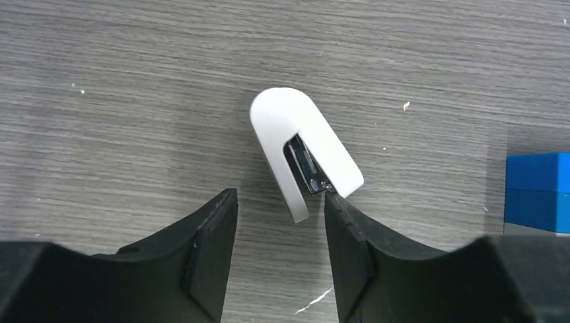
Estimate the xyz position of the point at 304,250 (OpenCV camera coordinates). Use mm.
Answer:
(11, 49, 161)

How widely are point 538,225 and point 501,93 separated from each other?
7.7 centimetres

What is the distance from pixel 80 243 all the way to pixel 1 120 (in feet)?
0.268

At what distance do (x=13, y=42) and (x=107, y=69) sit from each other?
0.054 meters

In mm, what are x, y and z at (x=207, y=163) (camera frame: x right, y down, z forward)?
(-43, 1, 162)

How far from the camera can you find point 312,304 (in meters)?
0.160

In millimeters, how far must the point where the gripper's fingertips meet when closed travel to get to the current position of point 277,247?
31

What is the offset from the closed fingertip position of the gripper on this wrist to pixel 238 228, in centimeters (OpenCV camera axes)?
(-2.3, 1.8, 1.2)

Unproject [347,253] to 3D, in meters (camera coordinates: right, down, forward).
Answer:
(0.020, 0.030, 0.095)

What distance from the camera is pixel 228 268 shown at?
0.406 feet

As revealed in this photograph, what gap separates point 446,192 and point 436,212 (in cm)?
1.3

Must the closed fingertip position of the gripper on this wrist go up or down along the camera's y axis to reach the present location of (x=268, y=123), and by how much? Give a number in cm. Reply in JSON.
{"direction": "up", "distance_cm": 3.7}

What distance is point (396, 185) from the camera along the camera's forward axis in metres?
0.165

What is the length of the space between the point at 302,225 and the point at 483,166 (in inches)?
4.34

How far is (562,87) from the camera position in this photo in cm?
17.0

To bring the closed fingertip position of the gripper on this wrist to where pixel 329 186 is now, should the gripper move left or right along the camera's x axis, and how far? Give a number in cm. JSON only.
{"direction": "right", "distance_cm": 2.6}

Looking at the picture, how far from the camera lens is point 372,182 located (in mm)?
164

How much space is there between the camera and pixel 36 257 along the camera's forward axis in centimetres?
3.3

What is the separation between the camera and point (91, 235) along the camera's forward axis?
0.519 ft

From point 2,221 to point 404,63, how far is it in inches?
9.53

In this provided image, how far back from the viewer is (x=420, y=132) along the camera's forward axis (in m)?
0.167

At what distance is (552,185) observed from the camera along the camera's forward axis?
139 millimetres
